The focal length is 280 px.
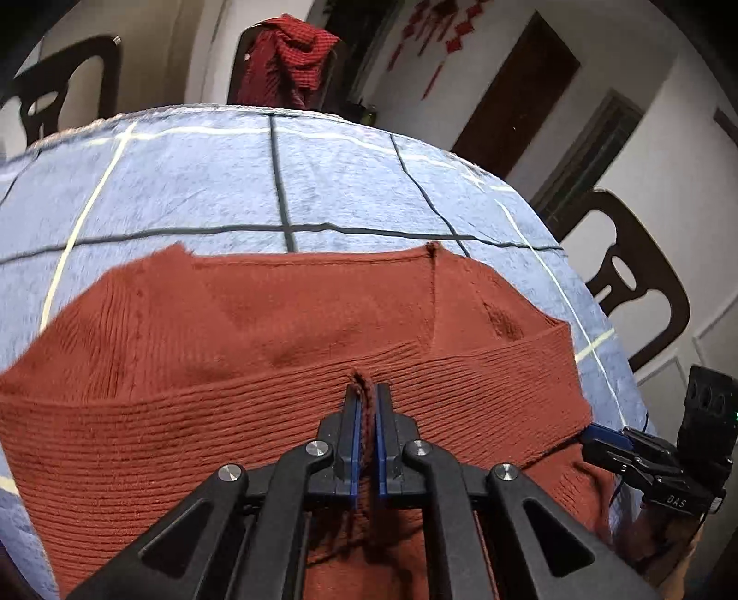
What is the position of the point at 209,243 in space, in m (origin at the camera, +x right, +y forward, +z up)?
(-0.098, 0.155, 0.046)

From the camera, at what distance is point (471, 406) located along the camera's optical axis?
5.57 inches

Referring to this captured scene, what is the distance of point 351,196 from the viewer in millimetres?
235

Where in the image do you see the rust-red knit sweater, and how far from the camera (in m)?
(286, 333), 0.133 m

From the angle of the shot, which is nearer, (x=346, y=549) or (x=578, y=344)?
(x=346, y=549)

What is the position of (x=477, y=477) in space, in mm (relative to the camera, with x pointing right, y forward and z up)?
(33, 69, -47)

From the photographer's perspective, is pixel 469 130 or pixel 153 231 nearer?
pixel 153 231

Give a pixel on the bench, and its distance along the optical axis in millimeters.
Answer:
(193, 184), 177 millimeters

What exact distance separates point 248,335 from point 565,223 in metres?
0.694

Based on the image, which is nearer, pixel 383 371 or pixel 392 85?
pixel 383 371

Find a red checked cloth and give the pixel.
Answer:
(286, 60)

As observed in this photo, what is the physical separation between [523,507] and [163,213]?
241 mm

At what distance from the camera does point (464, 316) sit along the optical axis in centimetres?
19.0

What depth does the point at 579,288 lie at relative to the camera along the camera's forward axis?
336mm

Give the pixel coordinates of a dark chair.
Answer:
(636, 286)

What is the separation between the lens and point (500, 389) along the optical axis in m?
0.157

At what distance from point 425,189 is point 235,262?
0.237m

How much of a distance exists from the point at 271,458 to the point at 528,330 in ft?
0.681

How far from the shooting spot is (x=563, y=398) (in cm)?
17.6

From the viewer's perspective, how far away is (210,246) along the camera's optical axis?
0.154 m

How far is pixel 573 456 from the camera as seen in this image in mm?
152
